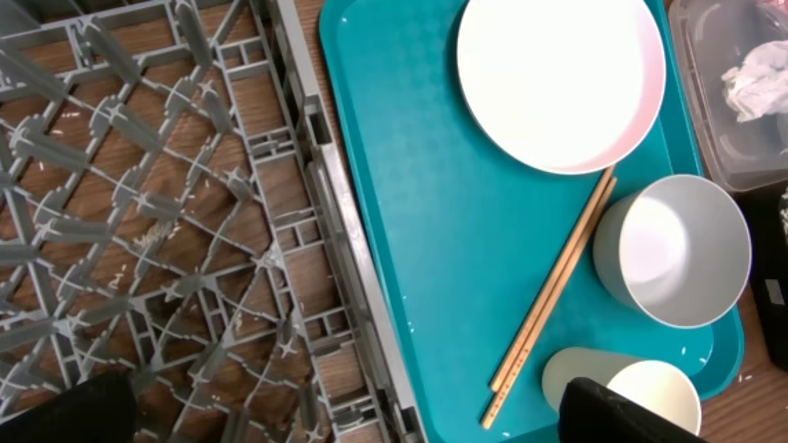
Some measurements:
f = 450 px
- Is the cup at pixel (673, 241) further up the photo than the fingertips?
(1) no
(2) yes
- 2
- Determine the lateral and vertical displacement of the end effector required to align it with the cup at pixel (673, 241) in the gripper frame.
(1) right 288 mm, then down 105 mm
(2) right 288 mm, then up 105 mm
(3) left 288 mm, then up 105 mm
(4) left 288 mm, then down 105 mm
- 1
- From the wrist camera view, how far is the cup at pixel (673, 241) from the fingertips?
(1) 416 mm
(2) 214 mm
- 1
